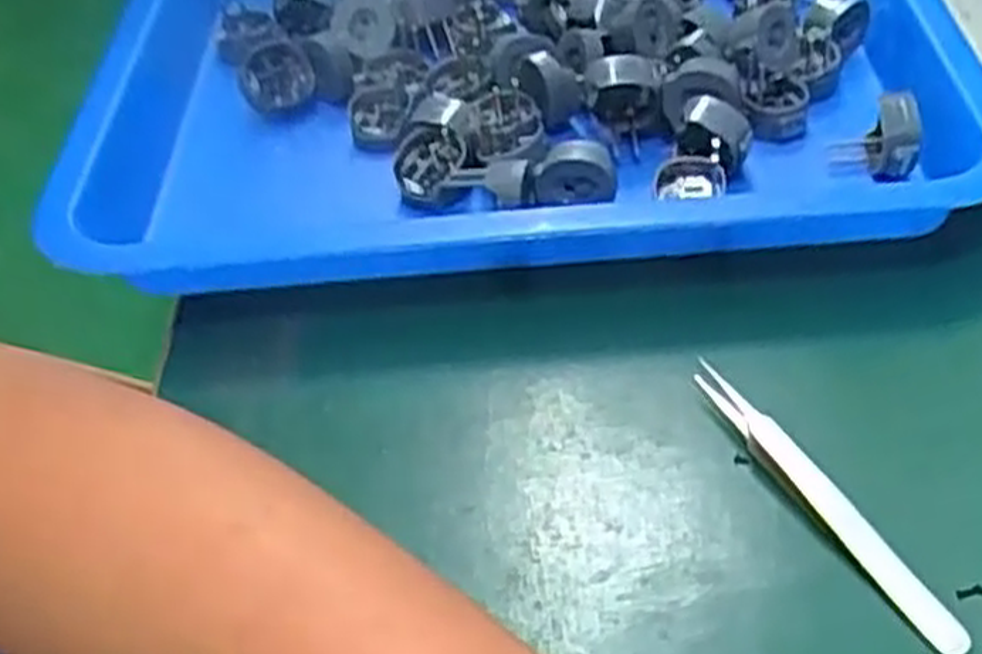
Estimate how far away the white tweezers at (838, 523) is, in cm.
30.2
